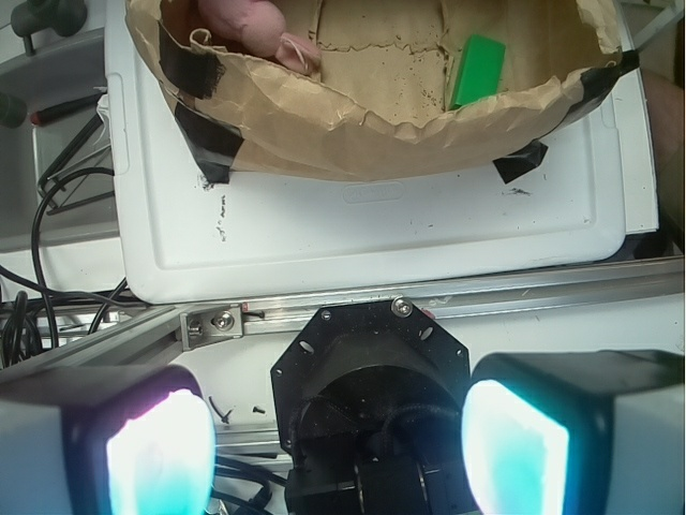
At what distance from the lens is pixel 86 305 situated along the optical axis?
1.087 feet

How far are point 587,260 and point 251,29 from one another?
0.33 meters

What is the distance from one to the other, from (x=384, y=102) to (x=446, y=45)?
74 millimetres

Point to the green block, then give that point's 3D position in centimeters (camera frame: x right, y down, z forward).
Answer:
[477,71], at (12.2, -15.3, 27.5)

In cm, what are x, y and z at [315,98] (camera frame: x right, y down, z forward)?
(-0.5, -8.0, 17.0)

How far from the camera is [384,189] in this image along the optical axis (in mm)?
296

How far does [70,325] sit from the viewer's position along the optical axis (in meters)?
0.33

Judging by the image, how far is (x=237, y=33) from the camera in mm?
250

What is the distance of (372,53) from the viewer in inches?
11.40

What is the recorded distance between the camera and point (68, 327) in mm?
330

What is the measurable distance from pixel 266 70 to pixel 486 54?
0.20 m

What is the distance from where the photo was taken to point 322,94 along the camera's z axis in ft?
0.56

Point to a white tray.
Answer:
(366, 243)

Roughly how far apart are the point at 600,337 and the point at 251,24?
0.39 meters

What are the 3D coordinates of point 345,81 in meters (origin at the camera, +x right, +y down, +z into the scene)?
(0.016, -0.150, 0.290)

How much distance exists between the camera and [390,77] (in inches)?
11.37

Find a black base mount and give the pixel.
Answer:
[370,377]

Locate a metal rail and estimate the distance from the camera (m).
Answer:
[449, 306], 0.298 m
